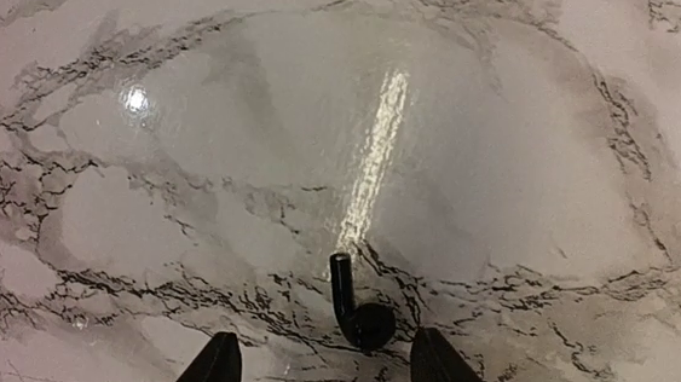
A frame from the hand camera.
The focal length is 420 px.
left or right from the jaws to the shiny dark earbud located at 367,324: right
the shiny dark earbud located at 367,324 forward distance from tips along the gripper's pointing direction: 2 cm
